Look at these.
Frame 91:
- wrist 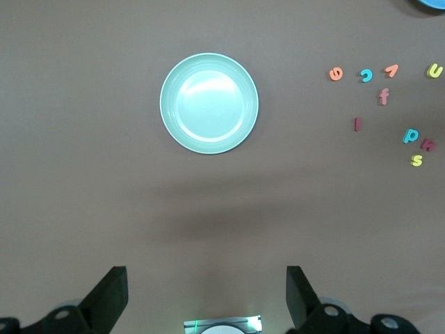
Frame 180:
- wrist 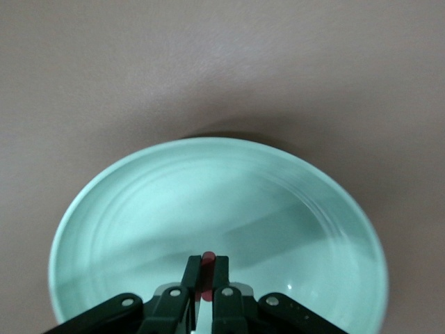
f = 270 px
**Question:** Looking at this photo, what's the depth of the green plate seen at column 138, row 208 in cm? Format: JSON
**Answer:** {"answer_cm": 16.5}

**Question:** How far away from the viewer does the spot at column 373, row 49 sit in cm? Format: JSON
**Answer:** {"answer_cm": 14.5}

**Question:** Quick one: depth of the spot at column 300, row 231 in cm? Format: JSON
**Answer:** {"answer_cm": 16.8}

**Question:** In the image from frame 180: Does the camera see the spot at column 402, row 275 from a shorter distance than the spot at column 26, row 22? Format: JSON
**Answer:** {"answer": false}

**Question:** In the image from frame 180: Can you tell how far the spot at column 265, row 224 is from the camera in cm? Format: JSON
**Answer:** {"answer_cm": 16.9}

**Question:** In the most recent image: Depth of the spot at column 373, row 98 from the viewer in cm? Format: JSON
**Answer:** {"answer_cm": 15.2}

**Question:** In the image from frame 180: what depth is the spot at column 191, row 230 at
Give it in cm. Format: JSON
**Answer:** {"answer_cm": 17.1}

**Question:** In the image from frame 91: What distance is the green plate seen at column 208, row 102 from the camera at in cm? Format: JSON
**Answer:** {"answer_cm": 55.5}

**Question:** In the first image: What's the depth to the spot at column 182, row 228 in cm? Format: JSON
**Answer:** {"answer_cm": 61.5}

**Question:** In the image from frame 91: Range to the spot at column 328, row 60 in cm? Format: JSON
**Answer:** {"answer_cm": 54.7}

